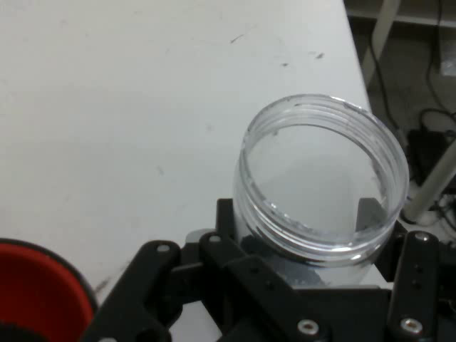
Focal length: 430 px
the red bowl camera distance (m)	0.277
